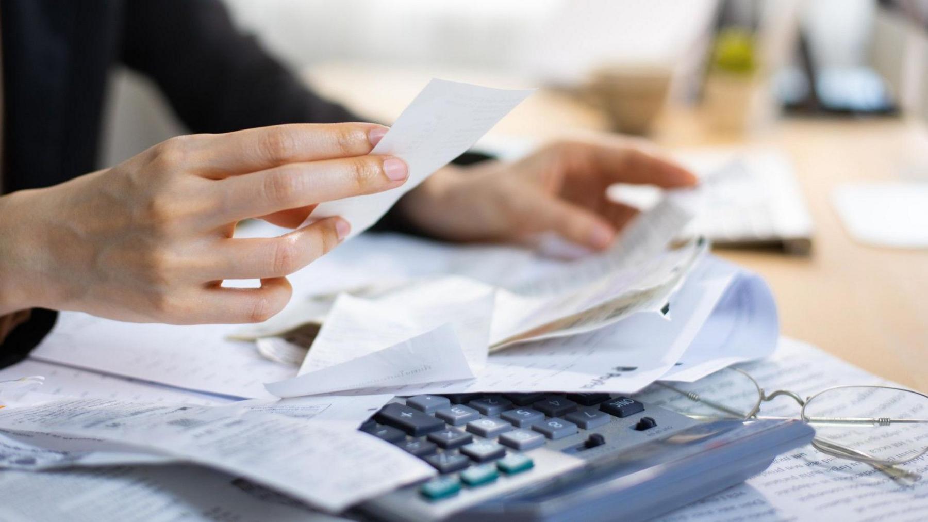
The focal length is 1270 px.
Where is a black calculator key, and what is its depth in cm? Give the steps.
Position in the image: (408, 420)
Edges: (377, 412), (443, 427)
Size in pixels = sqrt((443 - 377)^2 + (427 - 412)^2) = 68 px
Actual size: about 2.6 cm
Distance from the camera = focal length * actual size / size in pixels = 1270 * 2.6 / 68 = 48.6 cm
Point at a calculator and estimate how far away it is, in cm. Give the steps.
Position in the image: (563, 456)
Edges: (363, 430), (808, 441)
Size in pixels = sqrt((808 - 363)^2 + (441 - 430)^2) = 445 px
Actual size: about 16.6 cm
Distance from the camera = focal length * actual size / size in pixels = 1270 * 16.6 / 445 = 47.4 cm
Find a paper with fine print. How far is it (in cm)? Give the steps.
Position in the image: (426, 142)
Edges: (307, 220), (532, 90)
Size in pixels = sqrt((532 - 307)^2 + (220 - 90)^2) = 260 px
Actual size: about 11.0 cm
Distance from the camera = focal length * actual size / size in pixels = 1270 * 11.0 / 260 = 53.7 cm
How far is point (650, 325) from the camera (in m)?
0.563
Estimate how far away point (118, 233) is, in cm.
53.6
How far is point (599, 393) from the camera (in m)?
0.520
